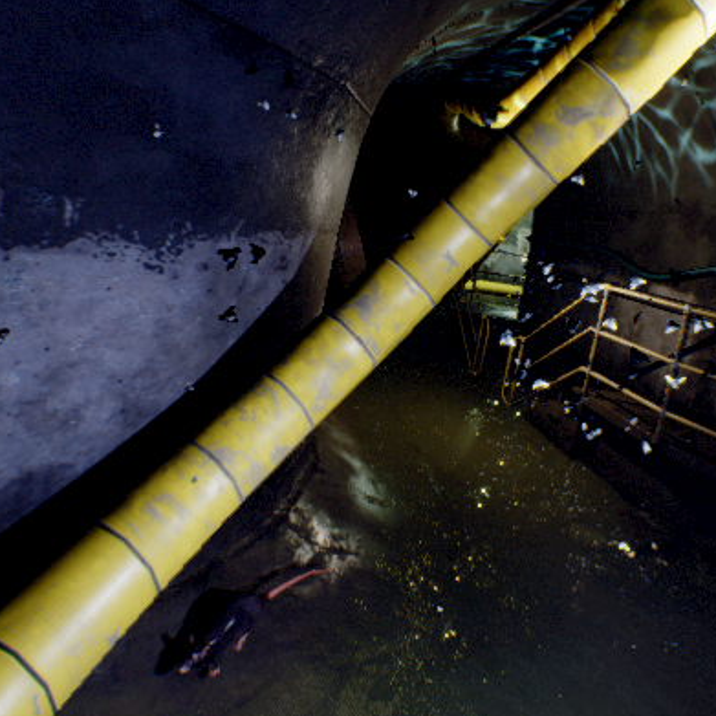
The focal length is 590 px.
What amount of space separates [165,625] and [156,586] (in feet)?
2.25

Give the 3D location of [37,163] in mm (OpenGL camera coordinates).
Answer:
(-1154, 715, -2150)

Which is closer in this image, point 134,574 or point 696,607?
point 134,574

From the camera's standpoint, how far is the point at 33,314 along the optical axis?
2346mm

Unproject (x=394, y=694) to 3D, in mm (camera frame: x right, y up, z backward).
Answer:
(205, -1701, -3230)

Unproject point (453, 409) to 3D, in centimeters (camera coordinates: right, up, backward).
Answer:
(139, -69, -845)

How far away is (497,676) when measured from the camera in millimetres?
3643

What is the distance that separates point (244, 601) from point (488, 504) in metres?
3.32

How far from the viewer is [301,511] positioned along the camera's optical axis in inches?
165

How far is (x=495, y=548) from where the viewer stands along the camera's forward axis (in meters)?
5.01

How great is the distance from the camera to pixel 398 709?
315 cm

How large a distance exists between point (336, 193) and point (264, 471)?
2052mm

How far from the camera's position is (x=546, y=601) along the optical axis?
4410 mm

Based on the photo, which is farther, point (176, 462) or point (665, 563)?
point (665, 563)

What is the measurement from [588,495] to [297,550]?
11.7 ft

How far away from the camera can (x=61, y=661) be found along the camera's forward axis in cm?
216

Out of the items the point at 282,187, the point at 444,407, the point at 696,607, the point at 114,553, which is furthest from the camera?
the point at 444,407

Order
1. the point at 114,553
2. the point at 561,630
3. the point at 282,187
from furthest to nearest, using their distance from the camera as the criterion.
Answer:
1. the point at 561,630
2. the point at 282,187
3. the point at 114,553

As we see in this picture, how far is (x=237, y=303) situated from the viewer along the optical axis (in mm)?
3181

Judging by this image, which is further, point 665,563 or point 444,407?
point 444,407

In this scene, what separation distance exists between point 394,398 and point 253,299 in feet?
17.7

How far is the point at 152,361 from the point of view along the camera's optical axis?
2841mm

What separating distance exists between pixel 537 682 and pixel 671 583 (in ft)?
5.61
